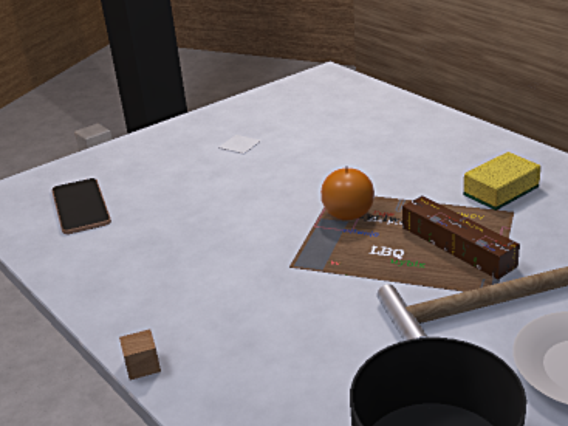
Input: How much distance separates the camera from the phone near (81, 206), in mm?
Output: 1310
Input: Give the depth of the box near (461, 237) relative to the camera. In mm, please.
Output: 1099
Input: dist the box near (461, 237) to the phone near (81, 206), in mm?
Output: 602
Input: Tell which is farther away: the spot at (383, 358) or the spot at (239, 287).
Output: spot at (239, 287)
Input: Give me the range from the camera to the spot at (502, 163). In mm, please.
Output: 1263
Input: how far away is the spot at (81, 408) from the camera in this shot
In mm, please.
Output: 2036
